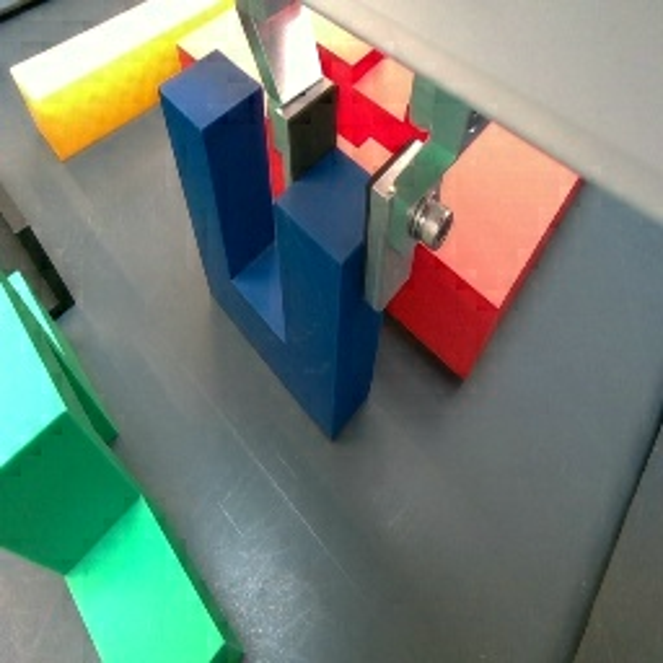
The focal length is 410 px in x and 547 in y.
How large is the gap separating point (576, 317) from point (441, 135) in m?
0.176

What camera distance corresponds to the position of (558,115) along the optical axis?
0.198 ft

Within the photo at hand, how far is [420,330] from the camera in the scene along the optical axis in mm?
218

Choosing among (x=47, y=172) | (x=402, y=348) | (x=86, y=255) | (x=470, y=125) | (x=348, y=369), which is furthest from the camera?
(x=47, y=172)

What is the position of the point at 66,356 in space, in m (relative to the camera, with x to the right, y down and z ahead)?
(-0.111, 0.008, 0.173)

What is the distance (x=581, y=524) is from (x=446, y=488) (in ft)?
0.209

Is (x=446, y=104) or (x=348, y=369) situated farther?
(x=348, y=369)

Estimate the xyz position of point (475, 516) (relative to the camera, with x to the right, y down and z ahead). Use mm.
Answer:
(71, 66, 189)

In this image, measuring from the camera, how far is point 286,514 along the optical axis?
0.189 m

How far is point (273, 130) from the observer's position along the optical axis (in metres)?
0.143

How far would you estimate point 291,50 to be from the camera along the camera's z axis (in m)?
0.131

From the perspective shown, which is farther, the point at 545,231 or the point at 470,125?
the point at 545,231

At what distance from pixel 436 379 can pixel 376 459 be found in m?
0.049

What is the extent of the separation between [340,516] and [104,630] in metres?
0.099

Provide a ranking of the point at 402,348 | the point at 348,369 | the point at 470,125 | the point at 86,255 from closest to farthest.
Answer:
the point at 470,125, the point at 348,369, the point at 402,348, the point at 86,255

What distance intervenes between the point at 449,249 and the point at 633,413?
0.126 m

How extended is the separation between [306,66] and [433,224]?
62mm

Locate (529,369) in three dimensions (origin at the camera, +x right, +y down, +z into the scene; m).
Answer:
(0.114, 0.016, 0.224)

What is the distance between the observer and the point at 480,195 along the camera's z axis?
0.665ft

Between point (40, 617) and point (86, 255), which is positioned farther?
point (86, 255)

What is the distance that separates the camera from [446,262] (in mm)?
183

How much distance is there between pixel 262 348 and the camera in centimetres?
21.9

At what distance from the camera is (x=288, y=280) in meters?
0.166
